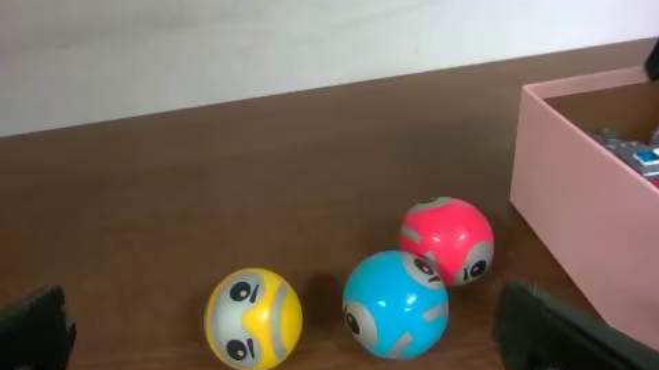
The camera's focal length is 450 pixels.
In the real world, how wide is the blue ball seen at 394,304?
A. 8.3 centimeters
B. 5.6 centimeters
B. 5.6 centimeters
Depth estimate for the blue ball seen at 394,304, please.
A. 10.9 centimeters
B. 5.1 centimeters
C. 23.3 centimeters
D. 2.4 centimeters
C. 23.3 centimeters
